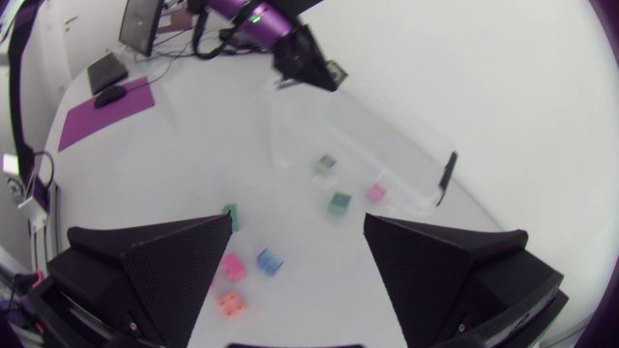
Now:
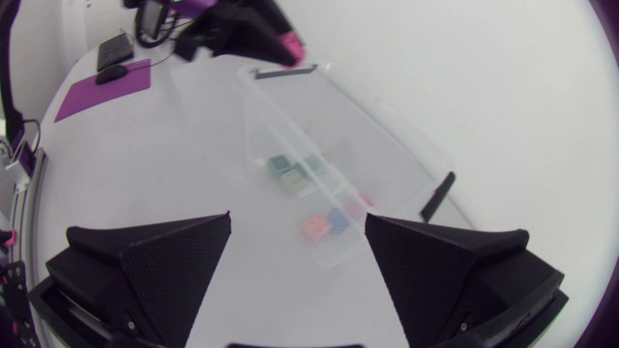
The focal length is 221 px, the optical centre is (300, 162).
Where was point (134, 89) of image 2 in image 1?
[139, 108]
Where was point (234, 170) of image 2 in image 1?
[262, 174]
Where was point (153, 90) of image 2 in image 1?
[158, 107]
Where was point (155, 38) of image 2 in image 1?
[148, 54]
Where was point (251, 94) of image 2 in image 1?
[287, 105]
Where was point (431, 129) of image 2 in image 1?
[426, 115]
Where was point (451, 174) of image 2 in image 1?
[453, 154]
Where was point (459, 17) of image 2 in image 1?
[443, 14]
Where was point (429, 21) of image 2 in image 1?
[416, 19]
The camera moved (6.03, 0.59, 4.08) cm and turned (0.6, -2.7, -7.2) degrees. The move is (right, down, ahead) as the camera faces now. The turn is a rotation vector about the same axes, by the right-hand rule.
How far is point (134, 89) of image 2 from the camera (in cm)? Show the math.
In image 1: (139, 108)
Lens distortion: too large to triangulate
Depth by eye: about 46.7 cm
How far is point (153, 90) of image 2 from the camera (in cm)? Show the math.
In image 1: (158, 107)
Lens distortion: too large to triangulate
Depth by eye: about 48.3 cm
